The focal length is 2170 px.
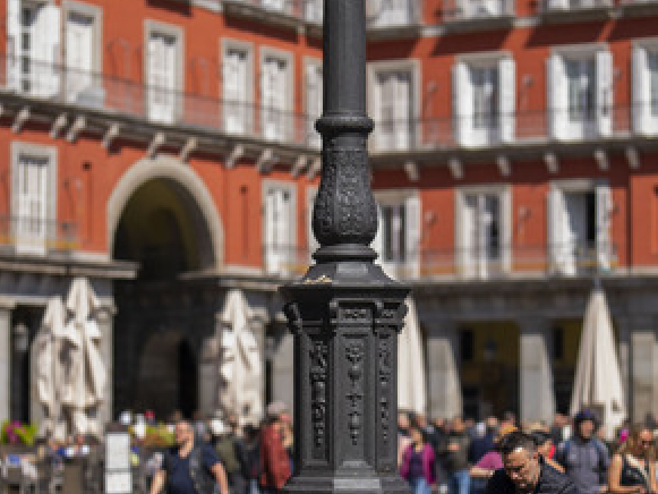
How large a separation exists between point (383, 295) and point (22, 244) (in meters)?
39.3

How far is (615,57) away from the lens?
5699cm

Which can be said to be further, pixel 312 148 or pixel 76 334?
pixel 312 148

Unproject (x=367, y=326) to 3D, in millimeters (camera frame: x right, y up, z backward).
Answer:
(200, -414, -11241)

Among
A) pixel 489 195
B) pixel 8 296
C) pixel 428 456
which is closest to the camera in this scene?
pixel 428 456

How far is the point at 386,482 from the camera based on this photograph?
11311mm

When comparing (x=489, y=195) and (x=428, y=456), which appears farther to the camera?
(x=489, y=195)

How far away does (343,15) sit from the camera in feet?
37.1

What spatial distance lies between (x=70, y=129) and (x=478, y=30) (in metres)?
13.0

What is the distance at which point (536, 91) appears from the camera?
5826 cm

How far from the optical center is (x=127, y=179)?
174ft

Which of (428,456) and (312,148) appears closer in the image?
(428,456)

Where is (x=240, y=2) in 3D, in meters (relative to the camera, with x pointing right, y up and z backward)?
(-2.28, 6.30, -56.48)

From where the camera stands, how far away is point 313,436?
11296 millimetres

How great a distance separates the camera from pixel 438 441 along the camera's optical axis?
40.2 meters

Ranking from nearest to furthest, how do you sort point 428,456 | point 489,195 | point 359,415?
point 359,415 < point 428,456 < point 489,195

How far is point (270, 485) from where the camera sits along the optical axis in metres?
25.2

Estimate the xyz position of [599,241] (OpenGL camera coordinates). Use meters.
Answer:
(7.09, 0.13, -56.80)

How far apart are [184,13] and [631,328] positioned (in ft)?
46.1

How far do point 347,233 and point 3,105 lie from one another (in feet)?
128

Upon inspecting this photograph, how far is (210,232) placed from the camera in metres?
55.7

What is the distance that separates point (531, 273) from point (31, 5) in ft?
51.5

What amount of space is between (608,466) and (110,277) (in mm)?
32932
